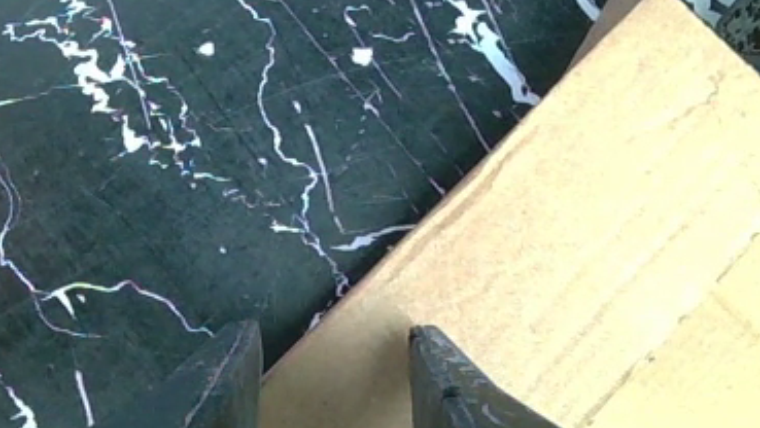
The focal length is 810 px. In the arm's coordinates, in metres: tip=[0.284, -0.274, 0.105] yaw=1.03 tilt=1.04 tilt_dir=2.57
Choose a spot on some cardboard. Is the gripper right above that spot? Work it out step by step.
Cardboard: at (649, 268)
Going straight down, the gripper lands at: (331, 344)
Offset right in the image ≈ 0.062 m
Offset up in the image ≈ 0.016 m
Image right, in the arm's axes = (cos(yaw), sin(yaw)) = (cos(1.03), sin(1.03)) = (0.515, 0.857)
Image up, in the arm's axes = (-sin(yaw), cos(yaw)) = (-0.857, 0.515)
Move = offset right * image right + offset up * image up = 0.062 * (0.515, 0.857) + 0.016 * (-0.857, 0.515) = (0.018, 0.061) m
Goal = tip + move = (0.284, -0.274) + (0.018, 0.061) = (0.302, -0.213) m
Length of the move = sqrt(0.018^2 + 0.061^2) = 0.064 m
Lined up (within 0.02 m)? 0.064 >= 0.02, so no
